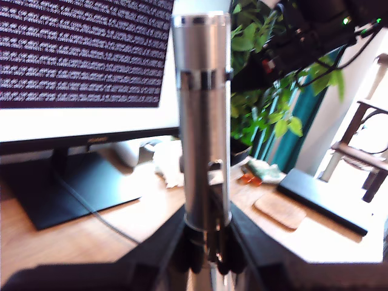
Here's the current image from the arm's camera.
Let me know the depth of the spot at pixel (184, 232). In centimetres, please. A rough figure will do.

It's 10 centimetres away.

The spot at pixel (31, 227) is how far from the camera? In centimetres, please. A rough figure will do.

Looks like 39 centimetres.

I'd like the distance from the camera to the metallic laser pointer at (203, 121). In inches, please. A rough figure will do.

The metallic laser pointer at (203, 121) sits about 3 inches away.

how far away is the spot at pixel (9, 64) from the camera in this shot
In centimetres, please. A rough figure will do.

Maybe 31 centimetres.

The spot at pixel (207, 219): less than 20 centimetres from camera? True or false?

true

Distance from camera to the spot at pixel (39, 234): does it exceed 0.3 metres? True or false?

true

